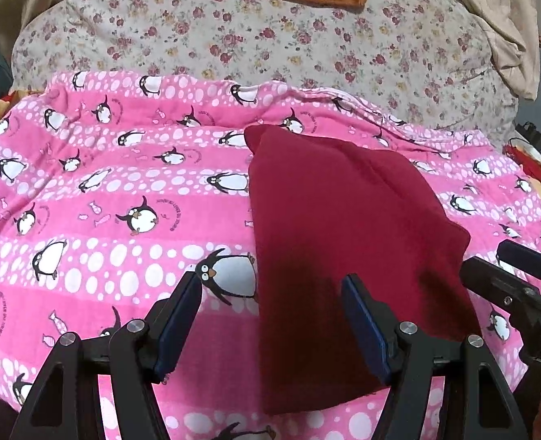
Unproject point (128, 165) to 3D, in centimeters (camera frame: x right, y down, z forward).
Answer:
(-20.0, -7.7, 30.9)

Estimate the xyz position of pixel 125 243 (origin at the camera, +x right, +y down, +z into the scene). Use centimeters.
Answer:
(-13.8, 2.3, 21.1)

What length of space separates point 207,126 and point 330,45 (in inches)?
12.09

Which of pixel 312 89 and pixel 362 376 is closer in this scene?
pixel 362 376

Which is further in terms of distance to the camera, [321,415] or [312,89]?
[312,89]

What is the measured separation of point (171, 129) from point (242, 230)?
284 mm

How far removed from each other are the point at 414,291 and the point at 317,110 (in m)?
0.383

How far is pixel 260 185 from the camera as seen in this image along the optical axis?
0.202m

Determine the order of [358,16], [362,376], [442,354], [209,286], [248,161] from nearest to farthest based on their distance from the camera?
[442,354]
[362,376]
[209,286]
[248,161]
[358,16]

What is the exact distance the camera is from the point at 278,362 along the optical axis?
0.423 feet

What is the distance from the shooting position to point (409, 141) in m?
0.467

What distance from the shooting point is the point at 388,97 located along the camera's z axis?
0.466 metres

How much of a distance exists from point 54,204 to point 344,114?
20.11 inches

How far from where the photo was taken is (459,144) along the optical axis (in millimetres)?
476

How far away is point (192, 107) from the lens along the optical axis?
1.357 feet

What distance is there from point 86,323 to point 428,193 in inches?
12.70

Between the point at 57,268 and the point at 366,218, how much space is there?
28.1cm

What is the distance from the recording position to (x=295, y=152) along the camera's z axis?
0.744 feet

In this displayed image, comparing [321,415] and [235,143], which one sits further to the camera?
[235,143]

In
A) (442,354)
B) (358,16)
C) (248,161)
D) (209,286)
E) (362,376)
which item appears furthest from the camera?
(358,16)

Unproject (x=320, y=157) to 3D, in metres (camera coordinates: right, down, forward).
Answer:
(0.047, -0.058, 0.228)

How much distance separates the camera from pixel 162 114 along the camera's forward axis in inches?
16.14

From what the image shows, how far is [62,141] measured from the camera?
31.5 cm
